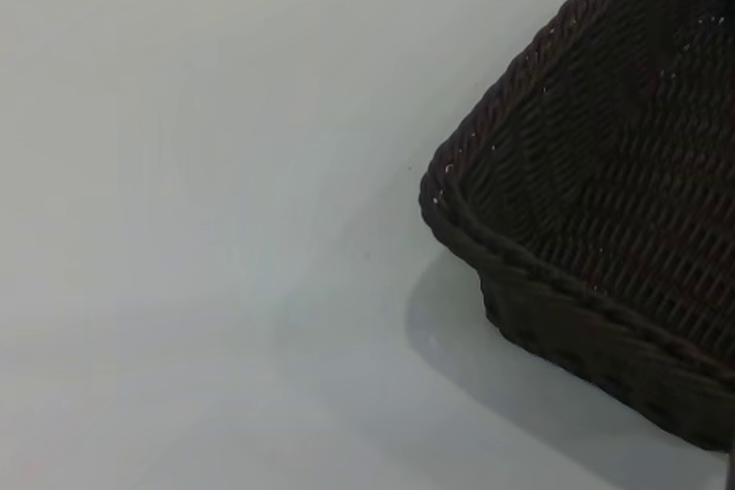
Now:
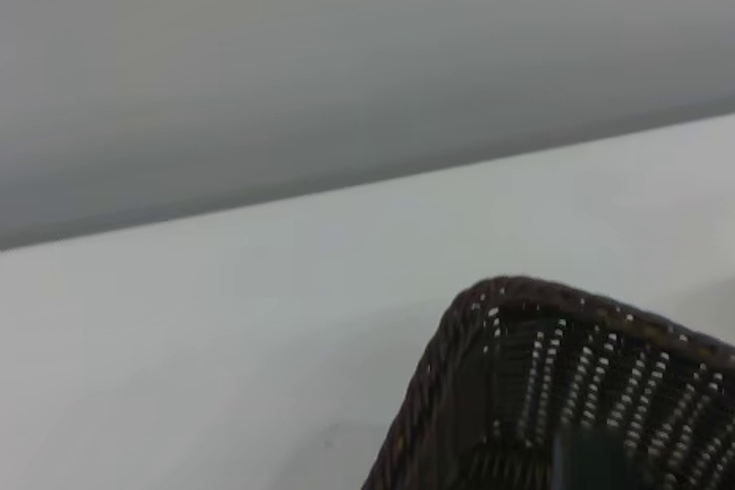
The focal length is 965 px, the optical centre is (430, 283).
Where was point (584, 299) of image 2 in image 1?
out of view
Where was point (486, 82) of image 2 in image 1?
out of view
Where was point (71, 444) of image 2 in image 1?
out of view
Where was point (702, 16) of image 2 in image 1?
out of view
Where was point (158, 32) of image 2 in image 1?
out of view
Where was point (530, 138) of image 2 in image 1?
out of view
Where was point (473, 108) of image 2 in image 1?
out of view
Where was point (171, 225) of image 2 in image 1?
out of view
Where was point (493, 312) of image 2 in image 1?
out of view
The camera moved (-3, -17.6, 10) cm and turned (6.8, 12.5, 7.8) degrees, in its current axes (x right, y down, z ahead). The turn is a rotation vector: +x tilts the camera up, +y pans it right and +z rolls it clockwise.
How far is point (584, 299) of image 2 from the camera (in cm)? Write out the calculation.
Same point in image 1: out of view, so can't triangulate
Depth by eye ≈ 44.0 cm
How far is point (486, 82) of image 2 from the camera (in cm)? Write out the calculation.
Same point in image 1: out of view, so can't triangulate
Depth by eye ≈ 69.5 cm
